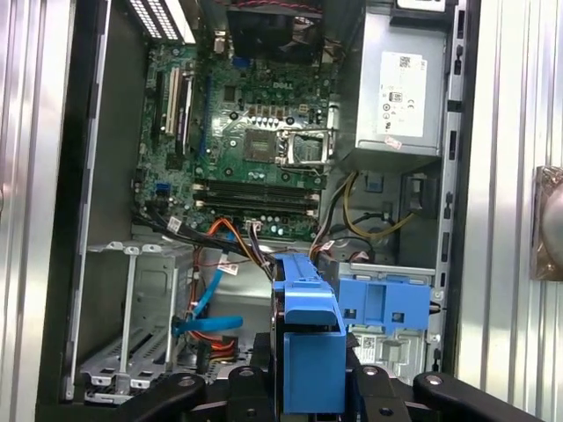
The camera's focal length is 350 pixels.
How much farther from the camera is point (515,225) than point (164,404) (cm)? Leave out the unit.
38.9

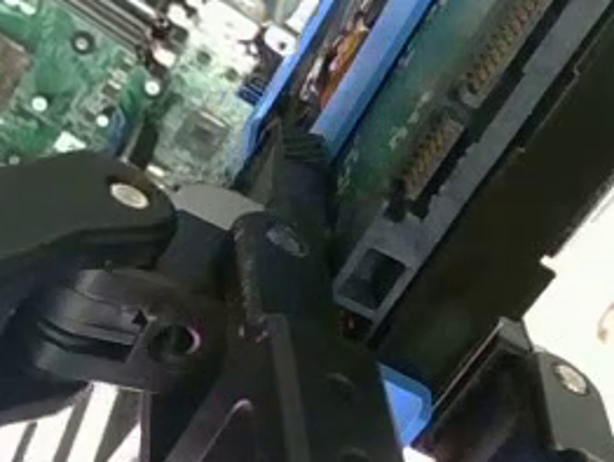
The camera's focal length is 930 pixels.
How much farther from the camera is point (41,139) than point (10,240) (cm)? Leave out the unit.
38.3

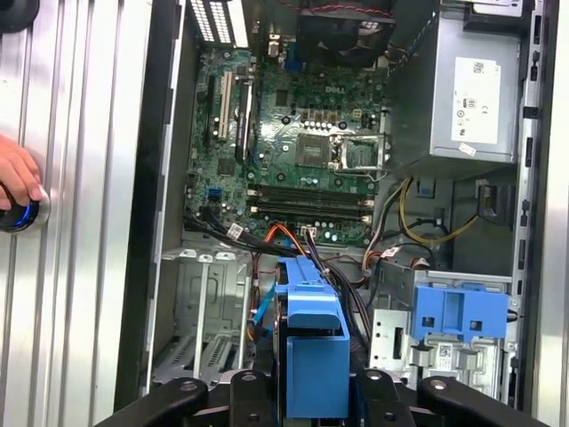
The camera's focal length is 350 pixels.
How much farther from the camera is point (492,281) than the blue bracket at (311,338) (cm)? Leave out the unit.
19.3

